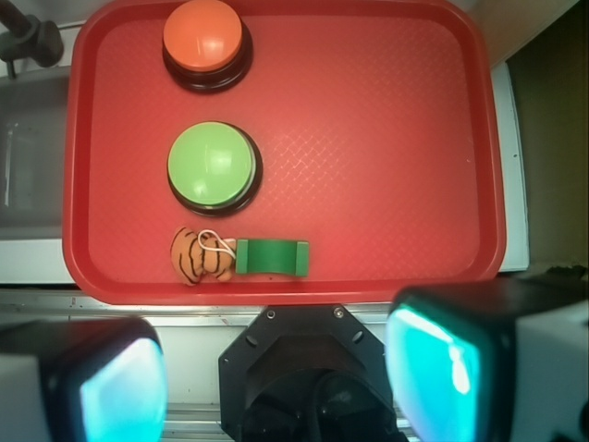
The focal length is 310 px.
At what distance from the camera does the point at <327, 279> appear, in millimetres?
285 millimetres
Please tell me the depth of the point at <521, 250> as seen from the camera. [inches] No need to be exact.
12 inches
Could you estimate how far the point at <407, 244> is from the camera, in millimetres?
293 millimetres
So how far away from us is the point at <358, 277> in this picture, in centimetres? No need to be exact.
29 centimetres
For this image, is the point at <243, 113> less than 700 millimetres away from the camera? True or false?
true
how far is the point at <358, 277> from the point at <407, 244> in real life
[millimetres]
57 millimetres
